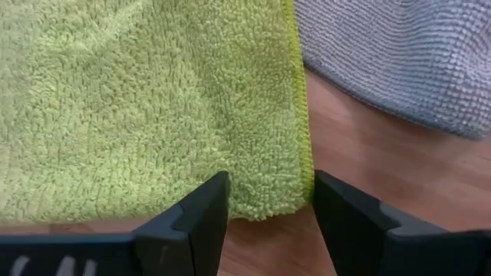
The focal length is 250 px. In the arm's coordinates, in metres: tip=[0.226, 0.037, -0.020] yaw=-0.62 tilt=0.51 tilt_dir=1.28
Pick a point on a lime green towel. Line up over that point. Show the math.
Lime green towel: at (152, 92)
Spot straight below the gripper: (273, 181)
Offset right in the image ≈ -0.060 m
Offset up in the image ≈ 0.043 m
Image right, in the arm's axes = (cos(yaw), sin(yaw)) = (cos(-0.62), sin(-0.62)) = (0.814, -0.581)
Image up, in the arm's axes = (-sin(yaw), cos(yaw)) = (0.581, 0.814)
Move = offset right × image right + offset up × image up = -0.060 × (0.814, -0.581) + 0.043 × (0.581, 0.814) = (-0.024, 0.070) m
New position = tip + move = (0.226, 0.037) + (-0.024, 0.070) = (0.202, 0.107) m
Length of the move = √((-0.024)² + 0.070²) = 0.074 m
Lined up already (within 0.02 m)? 0.074 ≥ 0.02, so no
